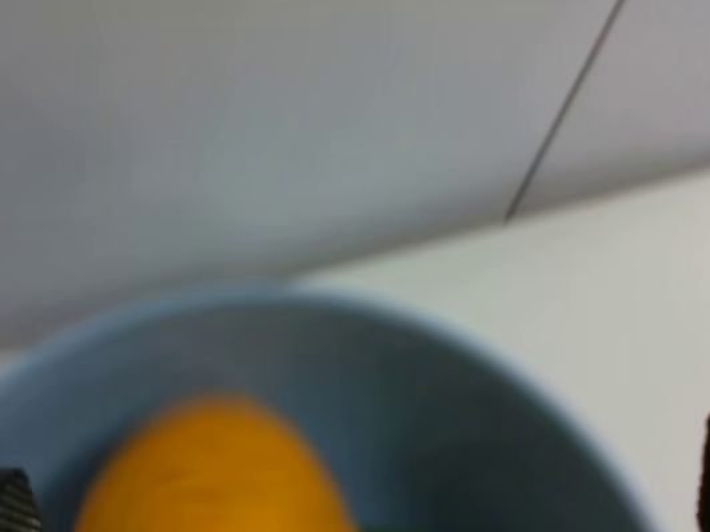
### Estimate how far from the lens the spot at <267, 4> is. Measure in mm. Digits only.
274

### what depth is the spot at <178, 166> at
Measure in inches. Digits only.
12.4

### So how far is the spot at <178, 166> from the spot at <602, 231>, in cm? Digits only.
26.2

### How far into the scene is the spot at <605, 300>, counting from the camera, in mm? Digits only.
438

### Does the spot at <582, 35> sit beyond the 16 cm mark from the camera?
Yes

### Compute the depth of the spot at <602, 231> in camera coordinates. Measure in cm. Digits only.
47.1

